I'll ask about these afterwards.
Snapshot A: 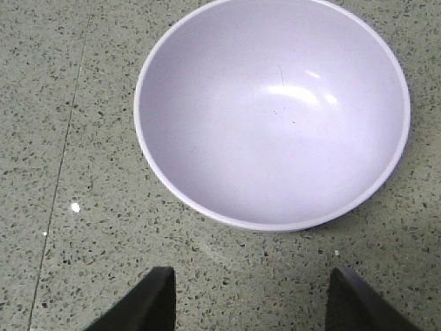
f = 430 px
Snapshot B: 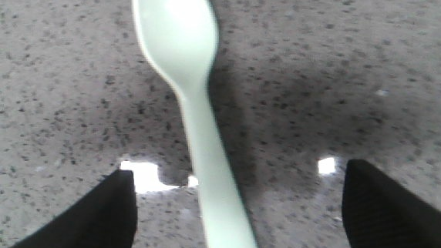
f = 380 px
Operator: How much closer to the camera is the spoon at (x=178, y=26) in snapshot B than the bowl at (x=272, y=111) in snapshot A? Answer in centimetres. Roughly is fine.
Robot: 10 cm
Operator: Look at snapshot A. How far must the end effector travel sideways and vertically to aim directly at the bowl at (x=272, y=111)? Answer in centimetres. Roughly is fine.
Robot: right: 1 cm; up: 2 cm
